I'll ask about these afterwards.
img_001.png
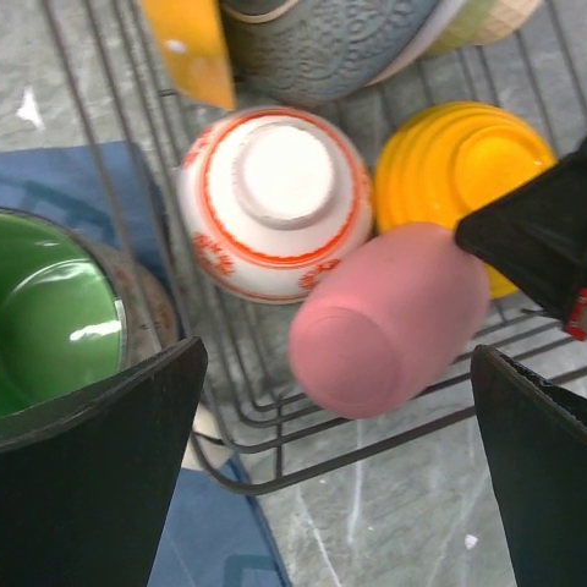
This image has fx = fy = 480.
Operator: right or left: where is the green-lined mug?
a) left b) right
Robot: a)
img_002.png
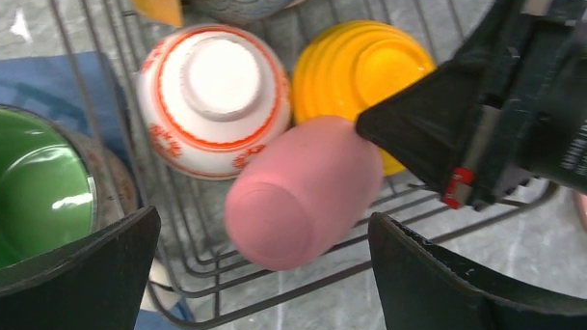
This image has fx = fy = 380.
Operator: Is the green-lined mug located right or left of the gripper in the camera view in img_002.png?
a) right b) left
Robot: b)
